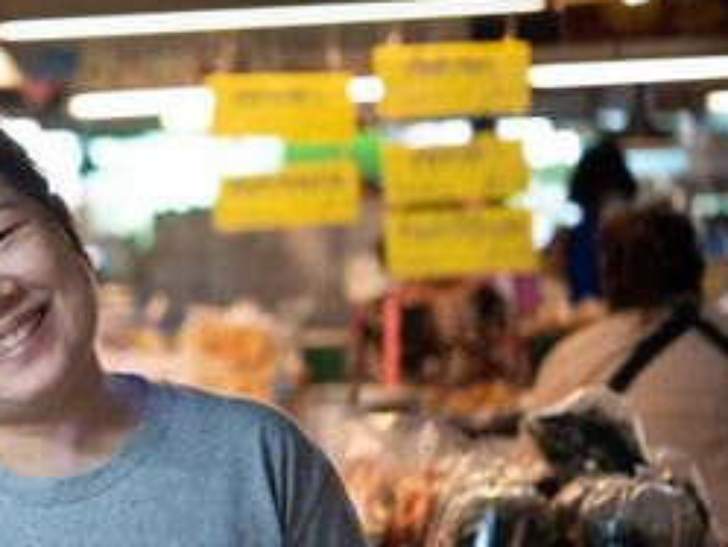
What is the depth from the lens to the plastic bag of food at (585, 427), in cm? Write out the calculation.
Edge pixels: (523, 430), (642, 431)
Actual size across the line of sight ≈ 19.3 cm
Apparent size = √((642 - 523)² + (431 - 430)²) = 119 px
Focal length ≈ 2320 px
Depth = focal length × actual size / apparent size = 2320 × 19.3 / 119 = 376.3 cm
